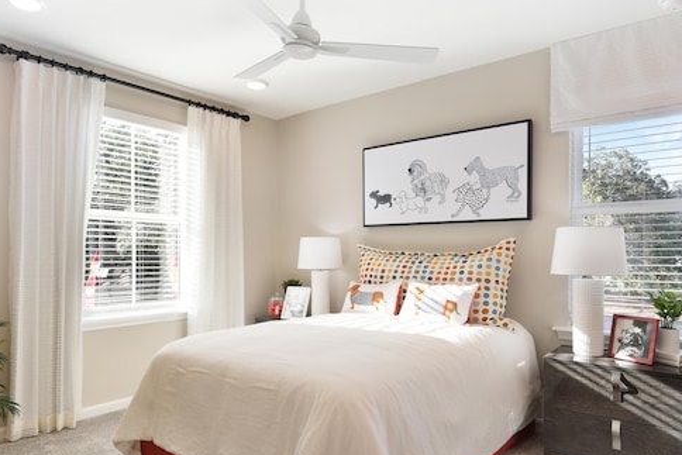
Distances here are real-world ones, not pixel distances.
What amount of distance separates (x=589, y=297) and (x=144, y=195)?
125 inches

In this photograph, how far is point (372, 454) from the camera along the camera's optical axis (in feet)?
5.05

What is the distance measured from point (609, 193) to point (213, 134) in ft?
9.98

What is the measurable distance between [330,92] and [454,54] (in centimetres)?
117

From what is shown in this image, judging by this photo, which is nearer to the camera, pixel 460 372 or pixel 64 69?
pixel 460 372

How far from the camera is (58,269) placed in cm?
311

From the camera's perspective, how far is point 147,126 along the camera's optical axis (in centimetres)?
377

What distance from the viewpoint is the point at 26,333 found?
2.93 metres

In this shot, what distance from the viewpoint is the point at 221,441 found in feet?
6.31

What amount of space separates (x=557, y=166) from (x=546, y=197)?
8.1 inches

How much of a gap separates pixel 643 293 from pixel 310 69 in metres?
2.64

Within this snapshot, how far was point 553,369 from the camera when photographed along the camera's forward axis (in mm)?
2514

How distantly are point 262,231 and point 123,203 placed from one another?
1364 millimetres

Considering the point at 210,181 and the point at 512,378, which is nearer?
the point at 512,378

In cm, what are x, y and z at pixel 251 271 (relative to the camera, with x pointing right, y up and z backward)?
(-84, -42, -449)

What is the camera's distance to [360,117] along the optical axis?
419 centimetres

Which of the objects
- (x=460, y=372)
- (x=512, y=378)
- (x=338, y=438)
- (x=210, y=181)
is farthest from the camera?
(x=210, y=181)

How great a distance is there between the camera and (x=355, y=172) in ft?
13.8

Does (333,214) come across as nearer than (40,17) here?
No

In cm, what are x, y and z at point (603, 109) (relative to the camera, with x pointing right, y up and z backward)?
(157, 70, -288)

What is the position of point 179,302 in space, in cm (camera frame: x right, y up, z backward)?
(-134, -63, -396)

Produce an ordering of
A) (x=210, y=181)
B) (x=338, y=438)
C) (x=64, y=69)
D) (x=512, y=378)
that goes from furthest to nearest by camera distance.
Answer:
(x=210, y=181)
(x=64, y=69)
(x=512, y=378)
(x=338, y=438)

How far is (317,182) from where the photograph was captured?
4.48 metres
